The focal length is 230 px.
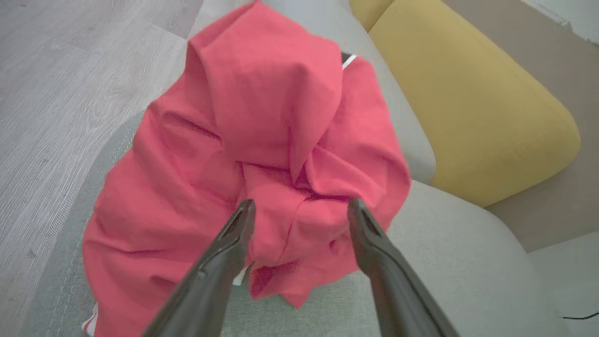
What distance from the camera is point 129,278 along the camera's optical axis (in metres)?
0.144

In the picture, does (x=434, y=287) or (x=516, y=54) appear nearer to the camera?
(x=434, y=287)

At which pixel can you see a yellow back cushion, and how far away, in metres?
(468,102), 0.765 metres

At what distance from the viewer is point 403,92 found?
101.3 cm

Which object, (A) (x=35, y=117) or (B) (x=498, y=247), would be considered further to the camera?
(B) (x=498, y=247)

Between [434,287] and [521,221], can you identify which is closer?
[434,287]

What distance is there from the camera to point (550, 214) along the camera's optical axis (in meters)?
0.710

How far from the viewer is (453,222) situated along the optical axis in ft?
1.716

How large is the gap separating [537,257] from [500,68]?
0.629m

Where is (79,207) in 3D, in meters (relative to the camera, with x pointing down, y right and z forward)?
(0.035, -0.201, 0.209)

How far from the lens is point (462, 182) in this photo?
745 millimetres

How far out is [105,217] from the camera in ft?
0.476

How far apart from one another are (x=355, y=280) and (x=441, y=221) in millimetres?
318

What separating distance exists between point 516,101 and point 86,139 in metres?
1.146

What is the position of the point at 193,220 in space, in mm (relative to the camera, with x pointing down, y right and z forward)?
(32, -67, 147)

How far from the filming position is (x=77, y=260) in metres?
0.178

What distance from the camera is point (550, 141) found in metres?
0.606

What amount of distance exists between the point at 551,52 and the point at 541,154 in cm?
50.4
